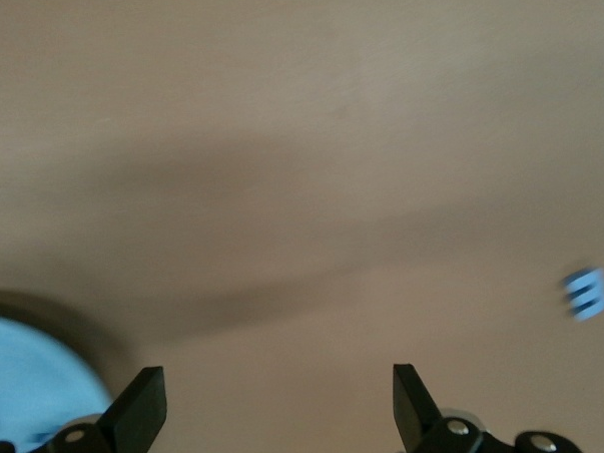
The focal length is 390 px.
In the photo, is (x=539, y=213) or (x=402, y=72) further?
(x=539, y=213)

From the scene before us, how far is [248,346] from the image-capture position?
11.14 inches

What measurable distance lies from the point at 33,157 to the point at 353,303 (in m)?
0.229

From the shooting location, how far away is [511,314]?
0.296 metres

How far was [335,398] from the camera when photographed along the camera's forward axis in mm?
301

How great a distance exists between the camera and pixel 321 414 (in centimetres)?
30.4

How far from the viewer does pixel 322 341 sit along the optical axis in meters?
0.287

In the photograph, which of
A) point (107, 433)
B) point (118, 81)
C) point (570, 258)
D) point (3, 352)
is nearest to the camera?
point (107, 433)

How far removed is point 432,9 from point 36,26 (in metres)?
0.232

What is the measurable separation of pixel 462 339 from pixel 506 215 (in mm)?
100

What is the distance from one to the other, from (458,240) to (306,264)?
111 millimetres

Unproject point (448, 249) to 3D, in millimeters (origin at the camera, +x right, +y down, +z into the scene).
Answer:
(106, 16, 278)

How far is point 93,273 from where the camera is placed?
0.259 metres

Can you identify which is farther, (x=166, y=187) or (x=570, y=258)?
(x=570, y=258)

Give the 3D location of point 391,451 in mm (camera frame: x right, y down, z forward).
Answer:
(75, 188, 319)

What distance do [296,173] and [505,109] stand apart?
145 millimetres

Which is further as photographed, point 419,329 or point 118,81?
point 419,329

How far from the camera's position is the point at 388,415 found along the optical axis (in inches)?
12.19

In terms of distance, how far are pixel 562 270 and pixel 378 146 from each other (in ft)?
0.574

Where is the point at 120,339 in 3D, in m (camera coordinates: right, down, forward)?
(-0.128, 0.080, 0.272)

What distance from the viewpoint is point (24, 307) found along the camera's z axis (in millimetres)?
261

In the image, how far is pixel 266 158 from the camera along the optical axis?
0.822ft

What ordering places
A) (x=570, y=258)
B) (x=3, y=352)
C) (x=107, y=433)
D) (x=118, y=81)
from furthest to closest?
(x=570, y=258) > (x=3, y=352) > (x=118, y=81) > (x=107, y=433)
